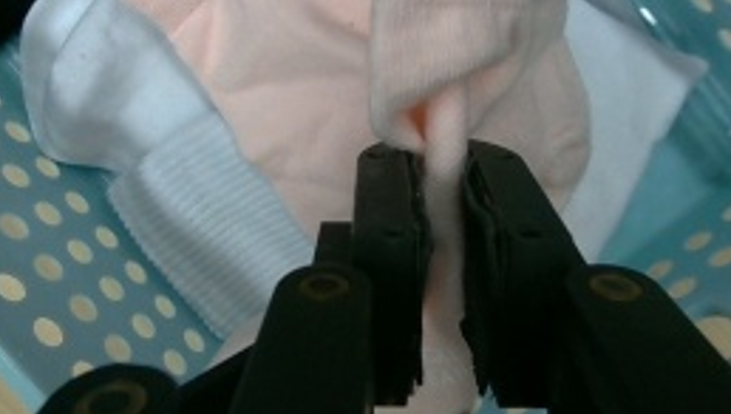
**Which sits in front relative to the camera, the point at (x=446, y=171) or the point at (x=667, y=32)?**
The point at (x=446, y=171)

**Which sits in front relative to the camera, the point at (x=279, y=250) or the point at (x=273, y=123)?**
The point at (x=273, y=123)

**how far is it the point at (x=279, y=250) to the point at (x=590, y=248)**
10.3 centimeters

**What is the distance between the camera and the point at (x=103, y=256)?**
19.9 centimeters

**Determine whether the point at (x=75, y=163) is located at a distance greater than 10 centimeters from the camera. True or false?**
True

